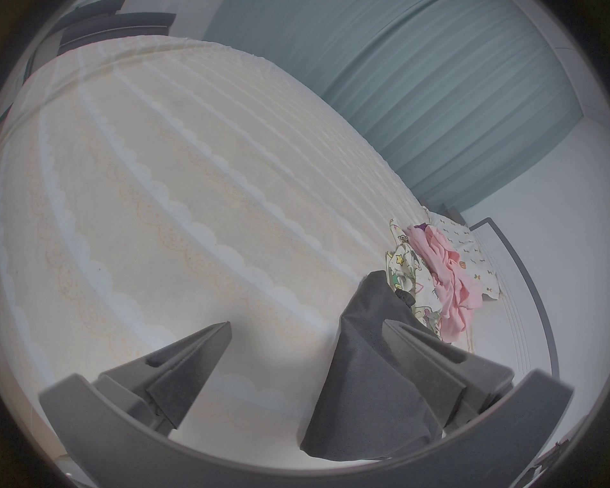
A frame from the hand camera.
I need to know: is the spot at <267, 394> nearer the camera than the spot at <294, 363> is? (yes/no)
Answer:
Yes
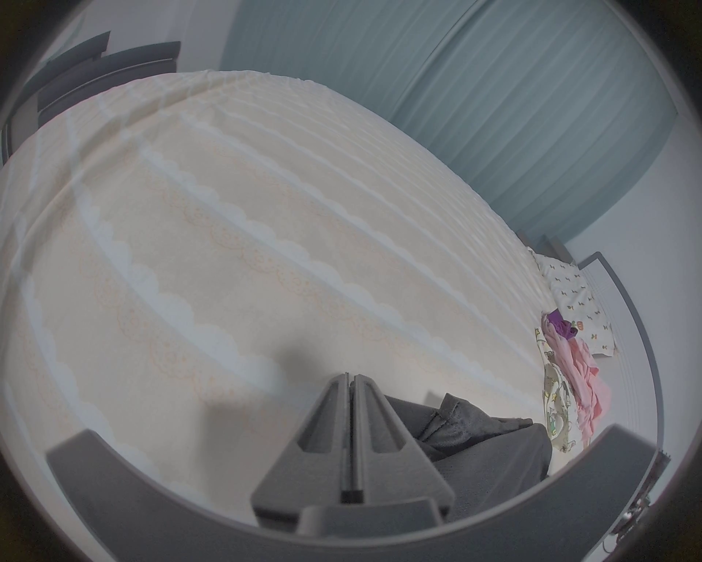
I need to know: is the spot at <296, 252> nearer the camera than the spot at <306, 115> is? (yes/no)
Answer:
Yes
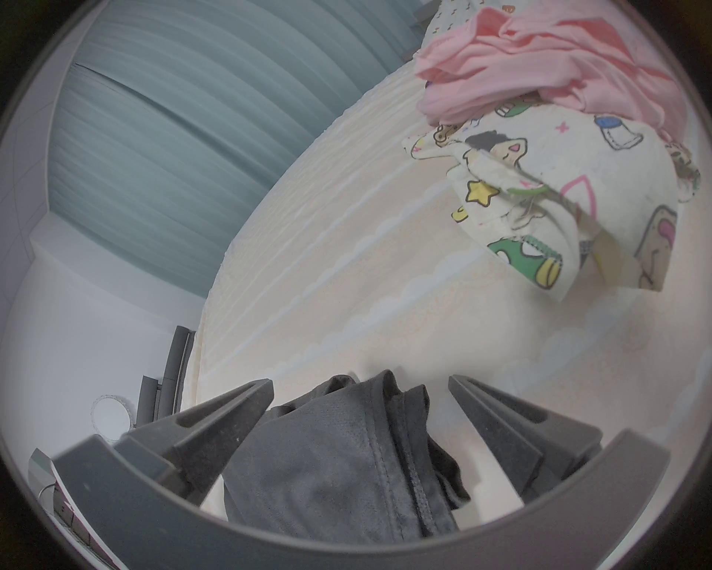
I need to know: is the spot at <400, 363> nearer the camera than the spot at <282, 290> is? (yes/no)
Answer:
Yes
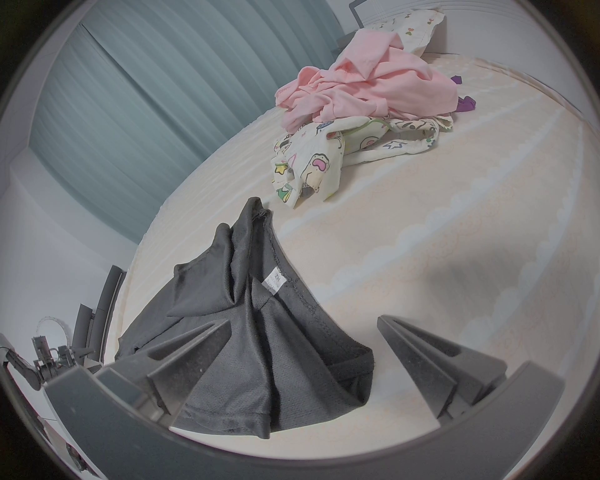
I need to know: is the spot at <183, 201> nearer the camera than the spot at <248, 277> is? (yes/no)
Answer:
No
